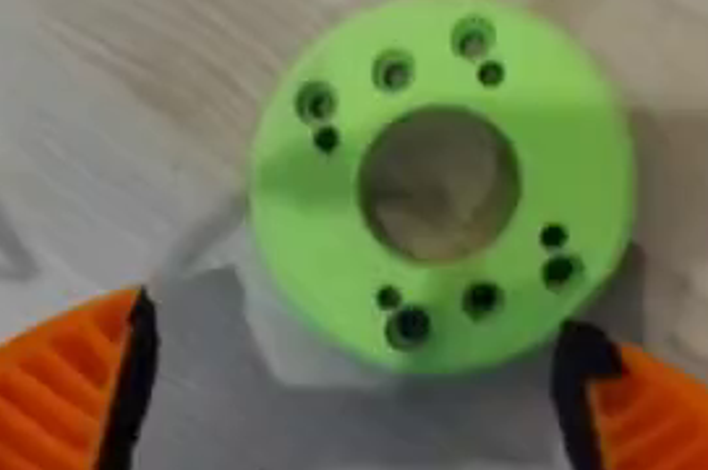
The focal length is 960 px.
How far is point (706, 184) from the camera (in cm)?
22.9
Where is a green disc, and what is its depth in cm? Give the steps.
Position in the image: (453, 56)
Opposite edges: (252, 184), (633, 184)
Apparent size = 633 - 252 = 381 px
True size: about 8.6 cm
Distance from the camera = focal length * true size / apparent size = 960 * 8.6 / 381 = 21.7 cm
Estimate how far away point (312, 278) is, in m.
0.22
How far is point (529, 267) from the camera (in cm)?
21.6
